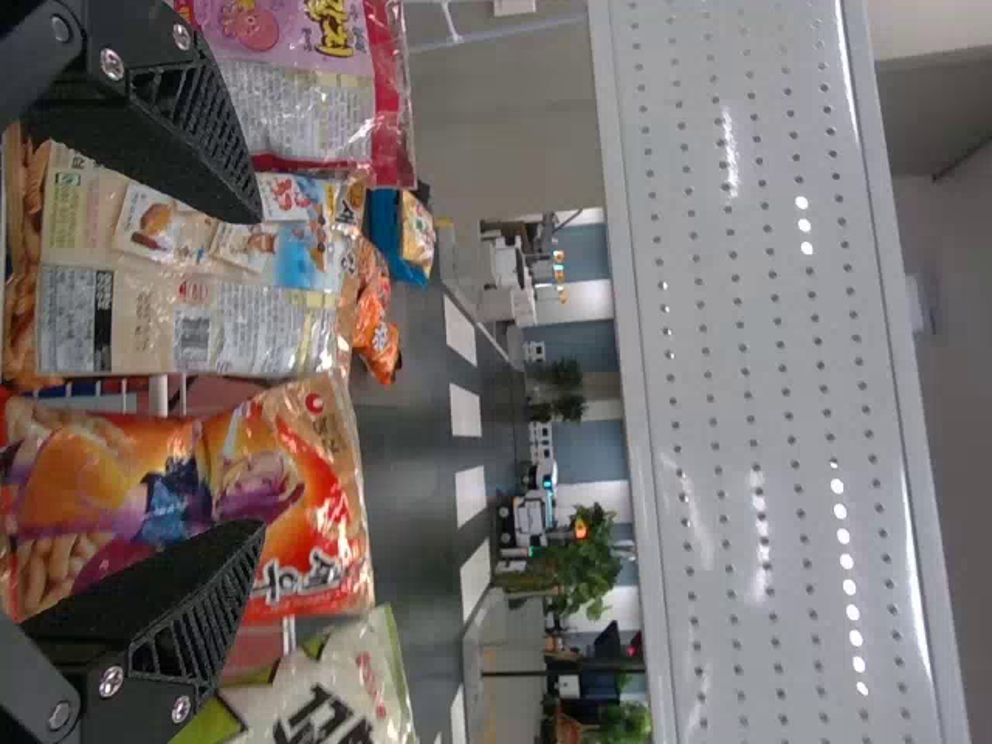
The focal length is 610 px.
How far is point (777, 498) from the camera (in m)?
0.391
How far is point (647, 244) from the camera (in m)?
0.416
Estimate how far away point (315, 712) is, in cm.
38.5
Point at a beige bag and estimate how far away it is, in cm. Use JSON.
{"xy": [186, 296], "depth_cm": 36.4}
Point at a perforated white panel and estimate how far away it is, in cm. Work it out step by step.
Position in the image: (761, 372)
Edges: (622, 386), (915, 359)
Apparent size = √((915 - 622)² + (386 - 359)²) = 294 px
True size ≈ 19.1 cm
Depth = focal length × true size / apparent size = 610 × 19.1 / 294 = 39.6 cm
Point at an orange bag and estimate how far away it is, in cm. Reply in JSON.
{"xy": [233, 481], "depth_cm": 35.8}
